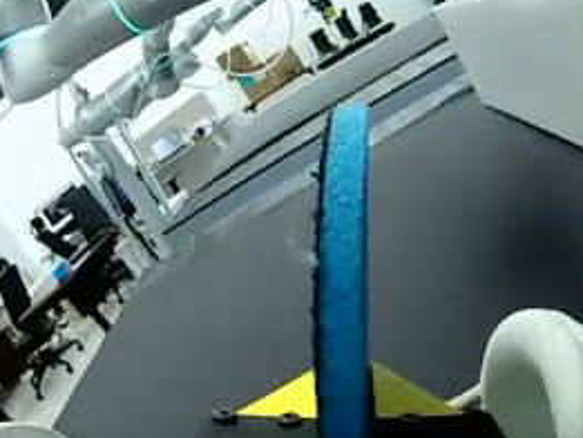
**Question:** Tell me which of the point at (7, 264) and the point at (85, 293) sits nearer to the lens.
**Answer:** The point at (85, 293).

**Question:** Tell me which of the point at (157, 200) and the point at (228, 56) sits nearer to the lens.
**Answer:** The point at (157, 200).

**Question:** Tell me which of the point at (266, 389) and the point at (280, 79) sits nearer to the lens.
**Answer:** The point at (266, 389).

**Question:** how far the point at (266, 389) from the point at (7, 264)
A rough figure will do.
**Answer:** Roughly 381 cm.

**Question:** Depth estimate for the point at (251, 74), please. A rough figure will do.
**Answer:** Roughly 414 cm.

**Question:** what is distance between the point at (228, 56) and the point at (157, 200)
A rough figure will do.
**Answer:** Roughly 251 cm.

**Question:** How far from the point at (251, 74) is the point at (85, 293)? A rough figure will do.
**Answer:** Roughly 286 cm.

